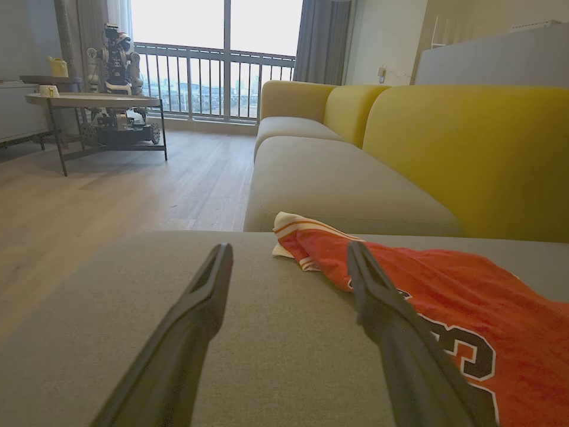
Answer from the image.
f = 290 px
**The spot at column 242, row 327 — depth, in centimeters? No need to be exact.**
29 cm

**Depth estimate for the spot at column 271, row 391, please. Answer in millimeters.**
234 mm

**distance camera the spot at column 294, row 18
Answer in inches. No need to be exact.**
138 in

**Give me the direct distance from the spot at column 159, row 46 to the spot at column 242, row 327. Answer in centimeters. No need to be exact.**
415 cm

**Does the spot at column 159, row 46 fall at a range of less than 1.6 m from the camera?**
No

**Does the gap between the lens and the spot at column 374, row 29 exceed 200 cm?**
Yes

